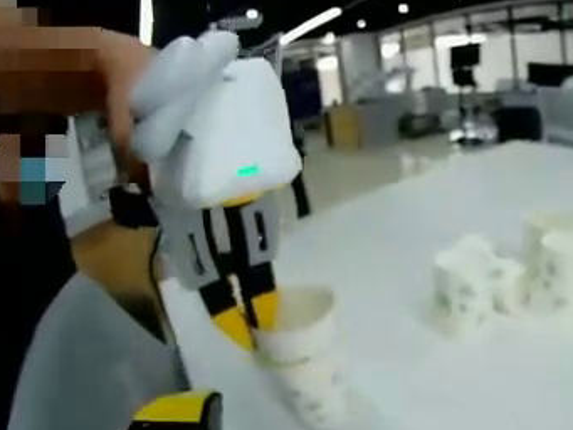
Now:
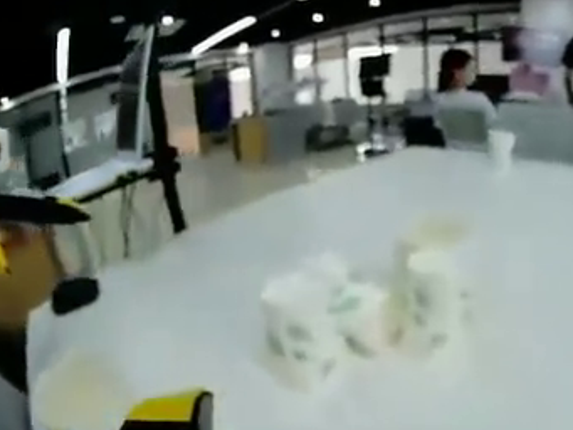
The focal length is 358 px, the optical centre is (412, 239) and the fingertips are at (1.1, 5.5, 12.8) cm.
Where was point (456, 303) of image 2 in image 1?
out of view
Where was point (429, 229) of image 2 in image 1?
[545, 217]
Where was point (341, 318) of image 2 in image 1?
[491, 283]
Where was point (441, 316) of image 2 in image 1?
[563, 285]
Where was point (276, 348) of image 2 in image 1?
[443, 301]
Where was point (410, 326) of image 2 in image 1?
[538, 292]
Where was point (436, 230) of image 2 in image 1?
[551, 219]
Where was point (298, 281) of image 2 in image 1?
[459, 252]
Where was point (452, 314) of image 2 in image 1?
[572, 284]
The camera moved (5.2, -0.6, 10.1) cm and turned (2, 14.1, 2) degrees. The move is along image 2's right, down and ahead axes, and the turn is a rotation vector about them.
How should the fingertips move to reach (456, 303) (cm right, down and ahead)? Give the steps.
Same point in image 1: out of view, so can't triangulate
Estimated depth ≈ 29.5 cm
Right of the camera = (x - centre x) * depth / focal length = (456 - 412) * 29.5 / 358 = 3.6 cm
Down from the camera = (y - centre y) * depth / focal length = (303 - 239) * 29.5 / 358 = 5.3 cm
From the fingertips = (right, down, depth) - fingertips = (3.6, 5.3, 29.5) - (1.1, 5.5, 12.8) = (2.5, -0.2, 16.7) cm
Would closing now pinch that exact spot? no
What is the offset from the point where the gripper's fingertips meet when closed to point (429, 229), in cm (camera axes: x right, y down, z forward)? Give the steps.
Same point in image 1: (545, 217)
Lens distortion: too large to triangulate
Estimated depth ≈ 37.0 cm
Right of the camera = (x - centre x) * depth / focal length = (429 - 412) * 37.0 / 358 = 1.8 cm
Down from the camera = (y - centre y) * depth / focal length = (229 - 239) * 37.0 / 358 = -1.0 cm
From the fingertips = (right, down, depth) - fingertips = (1.8, -1.0, 37.0) - (1.1, 5.5, 12.8) = (0.7, -6.5, 24.2) cm
Would closing now pinch that exact spot? no
